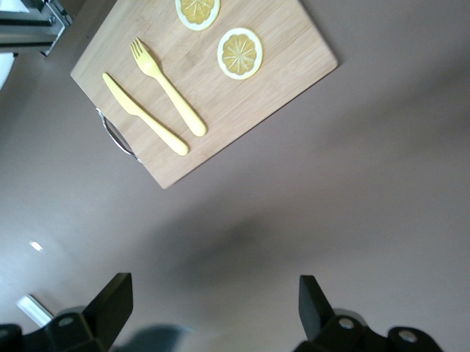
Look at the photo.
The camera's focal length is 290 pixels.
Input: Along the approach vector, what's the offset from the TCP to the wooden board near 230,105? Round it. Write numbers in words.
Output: twenty-four centimetres
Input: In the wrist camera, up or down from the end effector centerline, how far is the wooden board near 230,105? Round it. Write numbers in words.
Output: up by thirteen centimetres
